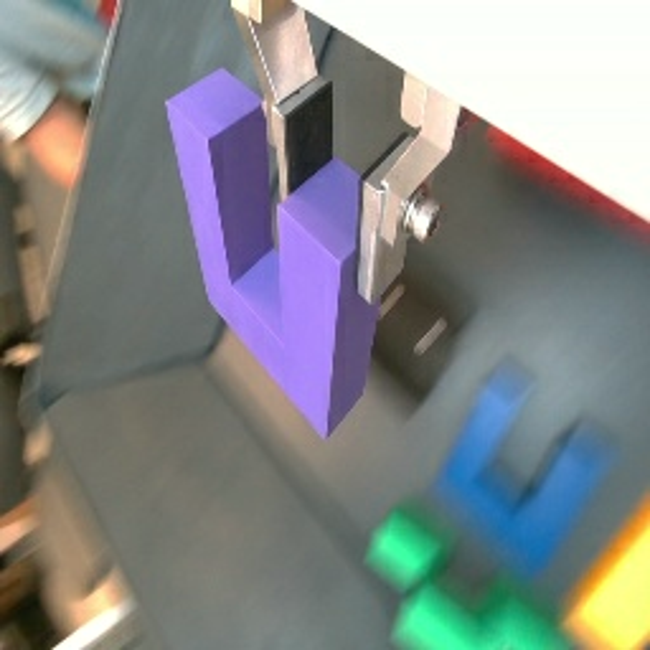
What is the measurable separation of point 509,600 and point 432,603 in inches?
3.32

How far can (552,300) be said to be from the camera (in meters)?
0.35

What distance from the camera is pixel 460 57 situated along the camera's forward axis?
0.07 meters

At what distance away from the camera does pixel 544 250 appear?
35.7 centimetres

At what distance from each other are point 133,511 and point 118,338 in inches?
6.45

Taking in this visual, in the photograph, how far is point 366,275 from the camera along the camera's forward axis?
5.04 inches

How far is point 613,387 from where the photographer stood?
0.33m

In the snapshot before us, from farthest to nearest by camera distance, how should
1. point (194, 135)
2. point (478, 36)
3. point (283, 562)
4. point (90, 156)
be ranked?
point (283, 562)
point (90, 156)
point (194, 135)
point (478, 36)

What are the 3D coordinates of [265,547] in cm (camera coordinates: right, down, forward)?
(-6.1, 19.3, 45.5)

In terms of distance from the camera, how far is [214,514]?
0.47 meters

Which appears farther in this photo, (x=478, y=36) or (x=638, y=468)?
(x=638, y=468)

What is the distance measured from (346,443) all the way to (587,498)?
9.19 inches

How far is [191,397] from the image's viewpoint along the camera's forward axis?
54.5cm

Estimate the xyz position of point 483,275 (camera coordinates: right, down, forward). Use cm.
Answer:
(16.1, -3.6, 38.3)

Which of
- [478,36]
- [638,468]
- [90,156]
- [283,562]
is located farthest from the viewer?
[283,562]

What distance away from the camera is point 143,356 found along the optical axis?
54.0 cm

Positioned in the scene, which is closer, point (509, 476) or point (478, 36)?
point (478, 36)

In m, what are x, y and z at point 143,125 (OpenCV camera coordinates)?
(-0.181, -0.155, 0.409)

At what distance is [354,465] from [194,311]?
261 mm

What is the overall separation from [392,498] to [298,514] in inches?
4.56

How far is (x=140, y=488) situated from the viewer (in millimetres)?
481

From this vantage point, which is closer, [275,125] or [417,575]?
[275,125]

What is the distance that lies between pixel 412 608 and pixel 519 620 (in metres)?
0.10
